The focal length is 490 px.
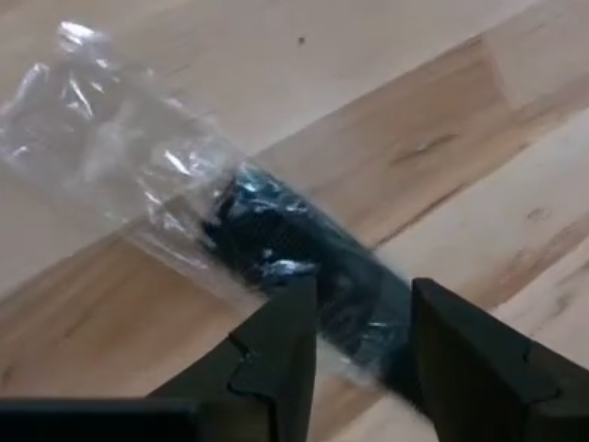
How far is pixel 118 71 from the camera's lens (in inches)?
4.97

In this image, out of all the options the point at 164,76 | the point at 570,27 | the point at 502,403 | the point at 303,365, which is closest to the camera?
the point at 502,403

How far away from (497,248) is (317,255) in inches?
2.75

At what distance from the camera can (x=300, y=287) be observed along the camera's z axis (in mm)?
97

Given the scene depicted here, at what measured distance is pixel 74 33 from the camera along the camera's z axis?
0.401 ft

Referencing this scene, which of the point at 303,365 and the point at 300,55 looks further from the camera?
the point at 300,55

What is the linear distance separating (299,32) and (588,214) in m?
0.133

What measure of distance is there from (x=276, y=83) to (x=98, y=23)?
1.89 inches

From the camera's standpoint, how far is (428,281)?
0.099 m

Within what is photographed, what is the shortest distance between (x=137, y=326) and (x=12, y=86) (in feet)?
0.219

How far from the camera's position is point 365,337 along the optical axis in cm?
15.3

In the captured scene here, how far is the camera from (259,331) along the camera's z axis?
7.6 cm

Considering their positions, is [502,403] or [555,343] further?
[555,343]

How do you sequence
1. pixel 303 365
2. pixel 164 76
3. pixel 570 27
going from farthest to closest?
1. pixel 570 27
2. pixel 164 76
3. pixel 303 365

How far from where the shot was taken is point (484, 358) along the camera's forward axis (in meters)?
0.067

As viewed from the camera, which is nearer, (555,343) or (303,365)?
(303,365)

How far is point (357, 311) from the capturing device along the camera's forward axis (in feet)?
0.499

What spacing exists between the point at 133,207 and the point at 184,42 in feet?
0.150

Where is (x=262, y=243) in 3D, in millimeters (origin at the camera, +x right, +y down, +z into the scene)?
(-9, 6, 142)

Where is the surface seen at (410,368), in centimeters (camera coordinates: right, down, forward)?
(3.8, 4.9, 16.0)

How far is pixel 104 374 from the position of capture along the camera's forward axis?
13.0 cm

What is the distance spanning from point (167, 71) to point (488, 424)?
11.1cm

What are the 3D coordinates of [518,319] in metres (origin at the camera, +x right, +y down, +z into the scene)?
(0.083, 0.036, 0.176)
